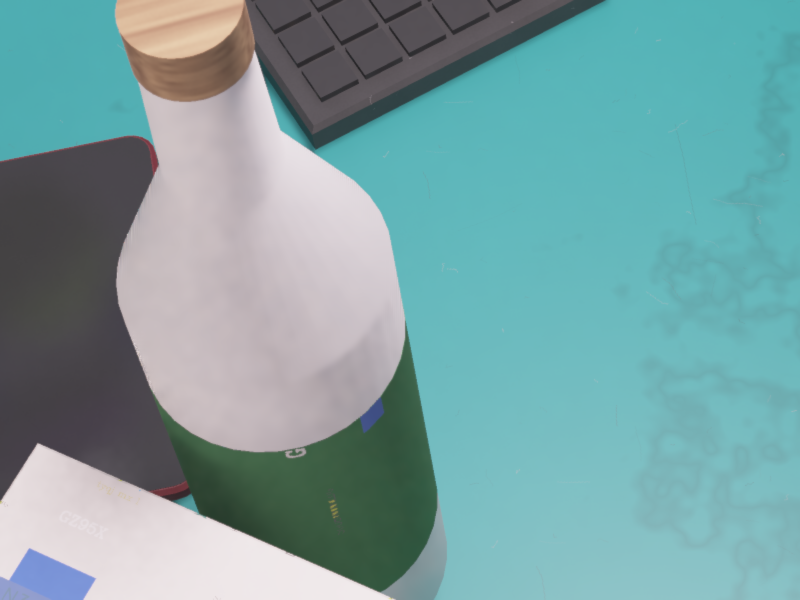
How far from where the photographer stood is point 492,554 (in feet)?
2.607

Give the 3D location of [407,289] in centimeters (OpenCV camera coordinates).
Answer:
(0.3, -0.4, 85.2)

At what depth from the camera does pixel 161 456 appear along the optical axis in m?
0.817

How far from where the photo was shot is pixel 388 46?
2.912 feet

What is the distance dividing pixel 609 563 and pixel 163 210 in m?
0.255

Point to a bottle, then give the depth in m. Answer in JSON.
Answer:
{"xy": [272, 316], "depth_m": 0.609}

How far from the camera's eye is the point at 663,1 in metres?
0.907

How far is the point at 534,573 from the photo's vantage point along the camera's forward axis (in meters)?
0.789

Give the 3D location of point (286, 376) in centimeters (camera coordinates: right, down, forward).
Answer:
(-3.0, 2.0, 62.1)

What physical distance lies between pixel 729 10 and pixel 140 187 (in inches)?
9.24

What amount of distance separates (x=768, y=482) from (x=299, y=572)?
0.730 ft

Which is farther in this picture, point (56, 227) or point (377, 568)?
point (56, 227)

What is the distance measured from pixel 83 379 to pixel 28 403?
0.069 feet

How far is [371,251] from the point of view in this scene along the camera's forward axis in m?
0.628

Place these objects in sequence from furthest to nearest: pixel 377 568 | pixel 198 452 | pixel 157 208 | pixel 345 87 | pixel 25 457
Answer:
pixel 345 87 → pixel 25 457 → pixel 377 568 → pixel 198 452 → pixel 157 208

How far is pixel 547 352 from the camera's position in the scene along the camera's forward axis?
2.732 feet

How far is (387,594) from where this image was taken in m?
0.752

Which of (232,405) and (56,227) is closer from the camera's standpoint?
(232,405)
